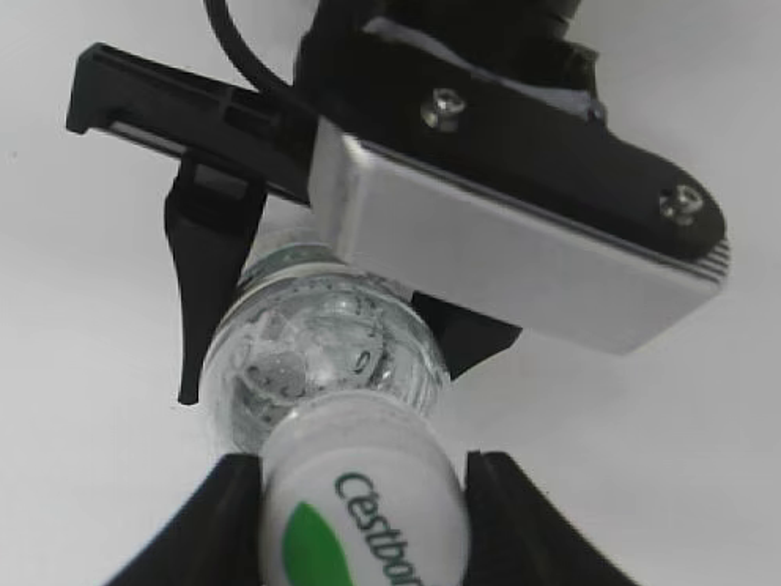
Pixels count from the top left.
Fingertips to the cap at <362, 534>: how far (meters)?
0.016m
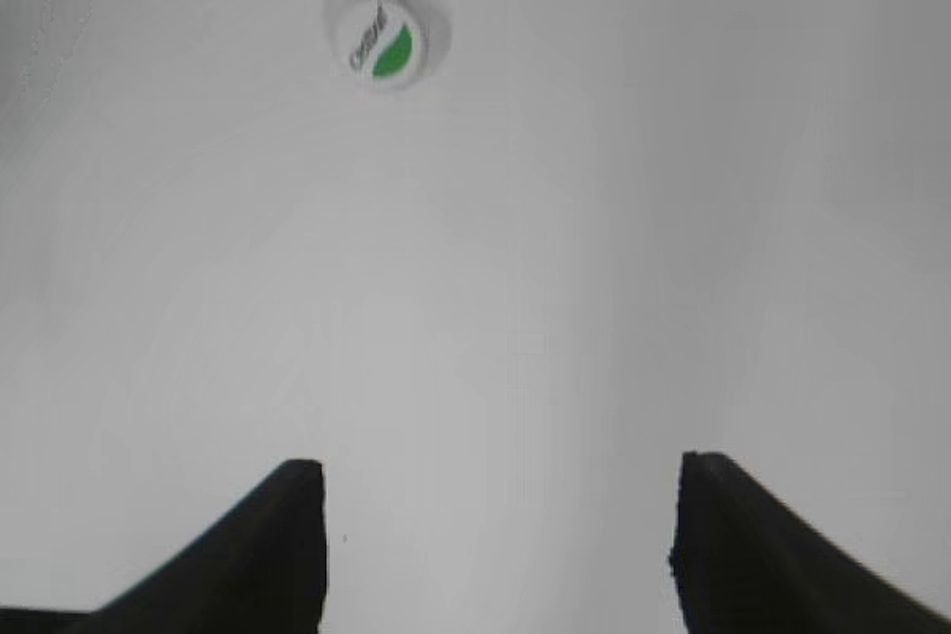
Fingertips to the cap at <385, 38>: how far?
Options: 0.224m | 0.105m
0.224m
